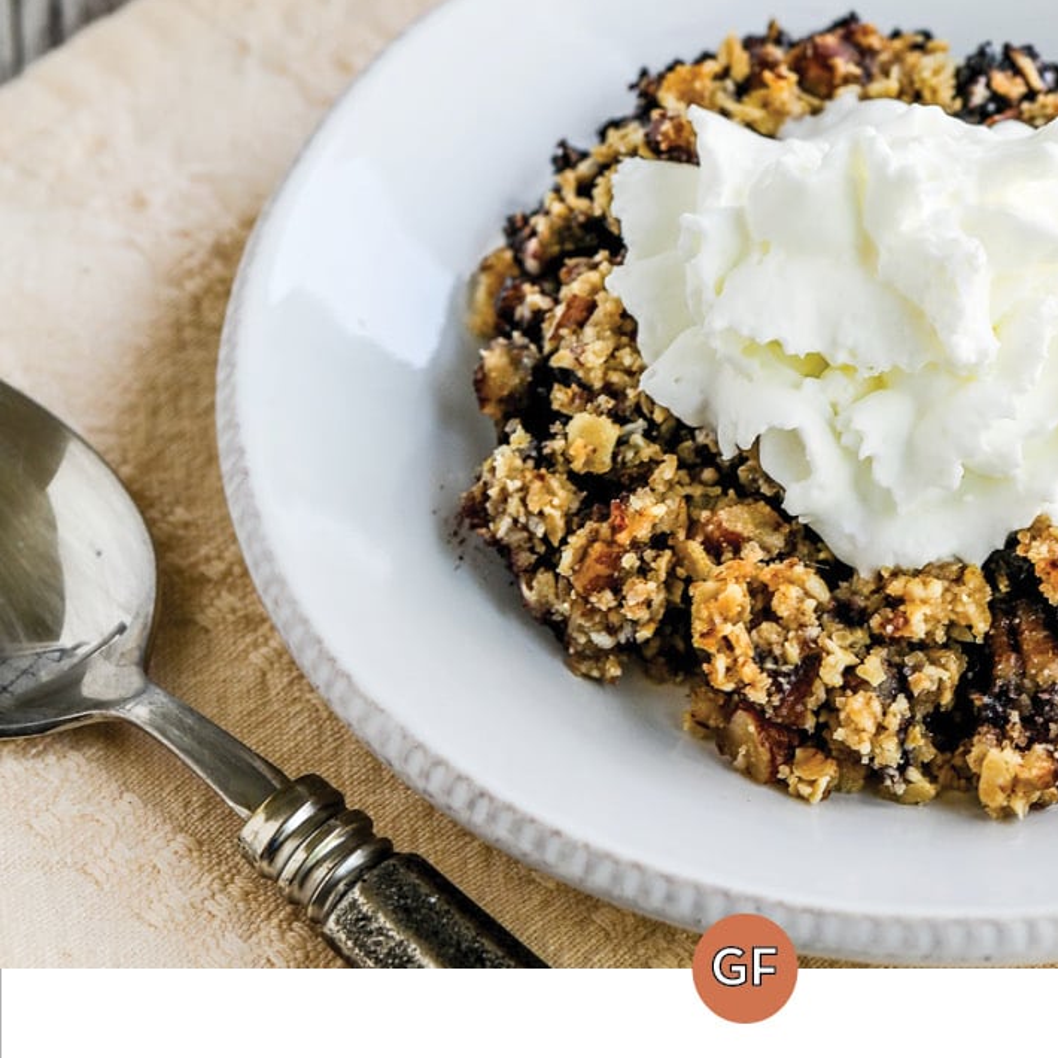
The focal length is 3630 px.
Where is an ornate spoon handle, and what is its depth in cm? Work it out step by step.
Pixel: (371, 887)
Edge pixels: (254, 811), (541, 967)
Apparent size = sqrt((541 - 254)**2 + (967 - 811)**2) = 327 px
True size ~ 3.7 cm
Distance = focal length * true size / apparent size = 3630 * 3.7 / 327 = 41.1 cm
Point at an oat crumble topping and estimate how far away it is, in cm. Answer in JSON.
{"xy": [1039, 601], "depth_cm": 40.6}
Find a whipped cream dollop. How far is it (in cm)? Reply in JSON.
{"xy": [900, 324], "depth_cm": 40.9}
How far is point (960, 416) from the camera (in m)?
0.404
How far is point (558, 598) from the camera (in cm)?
41.2
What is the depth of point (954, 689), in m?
0.403
